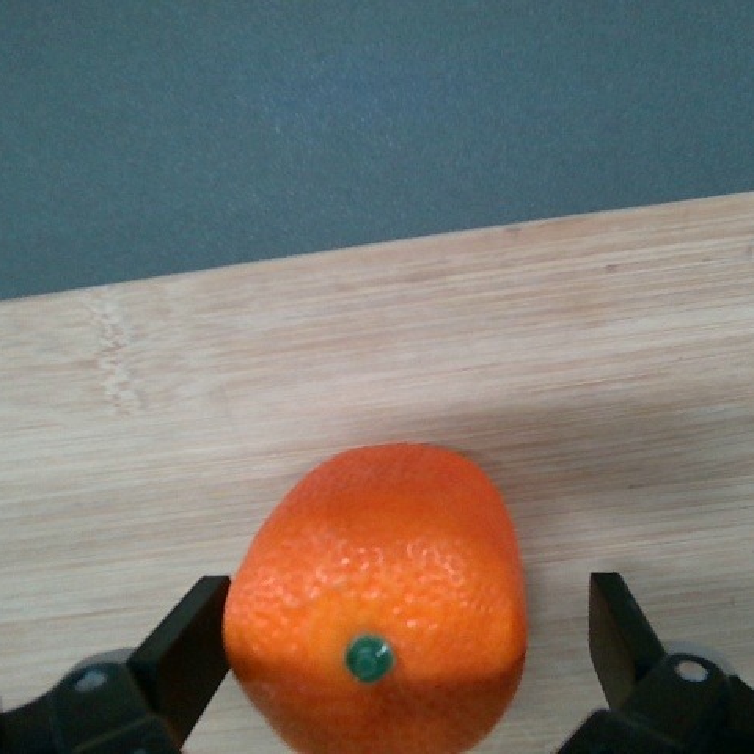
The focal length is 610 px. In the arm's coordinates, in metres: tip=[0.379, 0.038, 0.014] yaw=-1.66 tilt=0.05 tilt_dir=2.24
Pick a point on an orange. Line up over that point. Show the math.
Orange: pixel (376, 627)
Spot straight below the gripper: (414, 613)
Offset right in the picture ≈ -0.001 m
Offset up in the picture ≈ 0.024 m (as if seen from straight overhead; perspective puts the point's pixel below the landing spot)
Picture right, in the arm's axes = (cos(yaw), sin(yaw)) = (cos(-1.66), sin(-1.66)) = (-0.089, -0.996)
Picture up, in the arm's axes = (-sin(yaw), cos(yaw)) = (0.996, -0.089)
Move = offset right · picture right + offset up · picture up = -0.001 · (-0.089, -0.996) + 0.024 · (0.996, -0.089) = (0.024, -0.001) m
Goal = tip + move = (0.379, 0.038) + (0.024, -0.001) = (0.403, 0.037) m
Length of the move = √(0.024² + (-0.001)²) = 0.024 m
Already lined up (within 0.02 m)? 0.024 ≥ 0.02, so no
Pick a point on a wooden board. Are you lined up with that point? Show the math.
Wooden board: pixel (696, 391)
Spot straight below the gripper: (414, 613)
Offset right in the picture ≈ 0.076 m
Offset up in the picture ≈ 0.058 m
Picture right, in the arm's axes = (cos(yaw), sin(yaw)) = (cos(-1.66), sin(-1.66)) = (-0.089, -0.996)
Picture up, in the arm's axes = (-sin(yaw), cos(yaw)) = (0.996, -0.089)
Move = offset right · picture right + offset up · picture up = 0.076 · (-0.089, -0.996) + 0.058 · (0.996, -0.089) = (0.051, -0.081) m
Goal = tip + move = (0.379, 0.038) + (0.051, -0.081) = (0.430, -0.043) m
Length of the move = √(0.051² + (-0.081)²) = 0.096 m
Lined up (within 0.02 m)? 0.096 ≥ 0.02, so no
